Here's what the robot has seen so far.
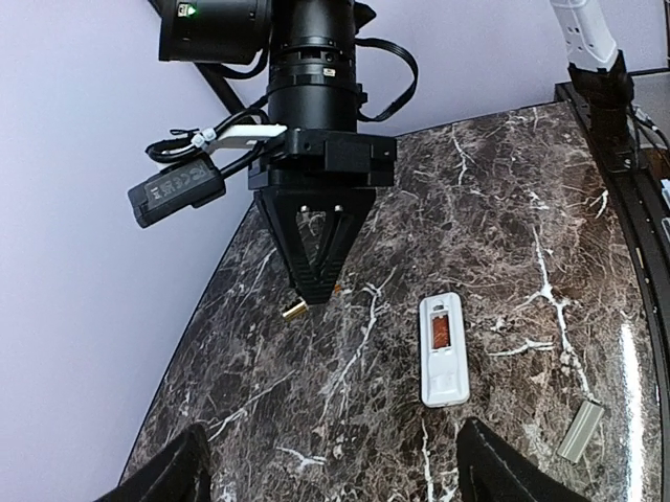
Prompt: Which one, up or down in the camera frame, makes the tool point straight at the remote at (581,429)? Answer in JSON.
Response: {"result": "down"}

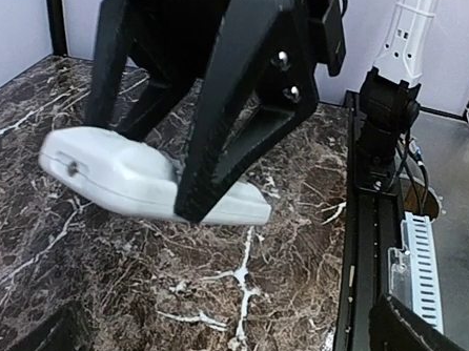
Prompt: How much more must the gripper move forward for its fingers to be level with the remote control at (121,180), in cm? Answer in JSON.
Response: {"result_cm": 1.9}

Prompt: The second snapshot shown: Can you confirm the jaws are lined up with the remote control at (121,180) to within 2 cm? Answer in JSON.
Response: {"result": false}

